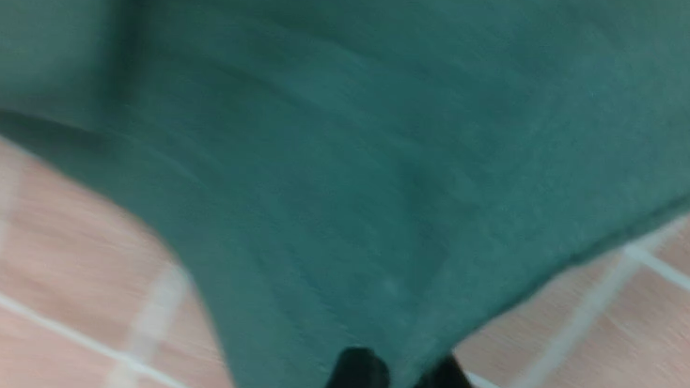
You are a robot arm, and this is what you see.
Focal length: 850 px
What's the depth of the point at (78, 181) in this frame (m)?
It's 0.178m away.
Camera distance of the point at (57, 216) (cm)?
The point at (57, 216) sits about 18.4cm away.
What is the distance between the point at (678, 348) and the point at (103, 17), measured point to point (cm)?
13.5cm
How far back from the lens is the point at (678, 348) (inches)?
Depth: 7.1in.
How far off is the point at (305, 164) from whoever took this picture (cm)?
It's roughly 16.8cm from the lens.
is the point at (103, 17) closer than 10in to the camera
yep
